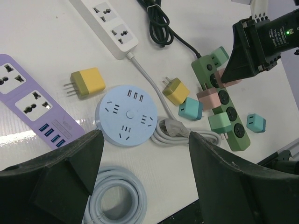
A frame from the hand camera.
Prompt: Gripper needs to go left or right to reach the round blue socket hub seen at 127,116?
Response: left

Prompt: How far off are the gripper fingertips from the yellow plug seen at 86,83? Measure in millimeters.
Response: 187

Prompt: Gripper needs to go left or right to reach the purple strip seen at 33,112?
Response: left

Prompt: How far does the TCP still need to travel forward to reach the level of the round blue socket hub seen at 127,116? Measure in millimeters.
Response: 111

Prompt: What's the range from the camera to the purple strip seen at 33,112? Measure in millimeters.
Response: 248

